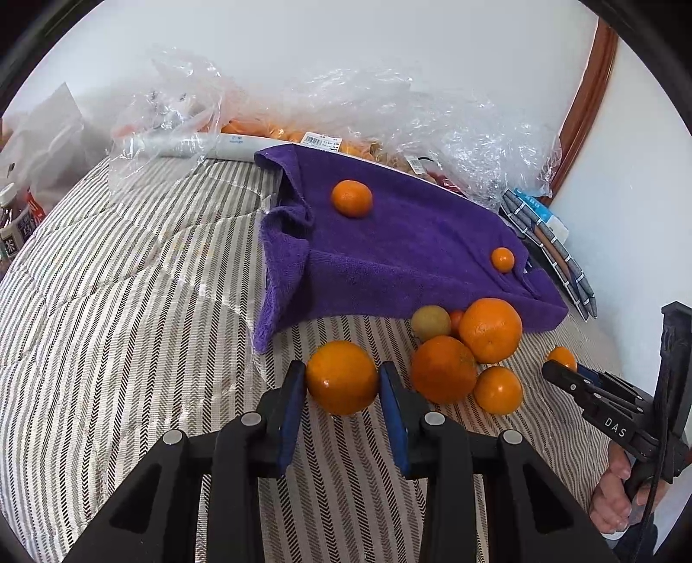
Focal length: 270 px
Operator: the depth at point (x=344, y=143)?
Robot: 13.5 inches.
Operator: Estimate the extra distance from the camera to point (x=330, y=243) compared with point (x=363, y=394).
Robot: 4.0 inches.
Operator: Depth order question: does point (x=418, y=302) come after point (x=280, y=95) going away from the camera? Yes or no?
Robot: No.
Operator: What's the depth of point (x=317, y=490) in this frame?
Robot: 3.7 inches.
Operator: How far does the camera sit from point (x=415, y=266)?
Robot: 9.0 inches.
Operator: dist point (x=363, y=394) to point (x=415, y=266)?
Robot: 5.9 inches.
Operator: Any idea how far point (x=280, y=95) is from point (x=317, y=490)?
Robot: 18.8 inches.
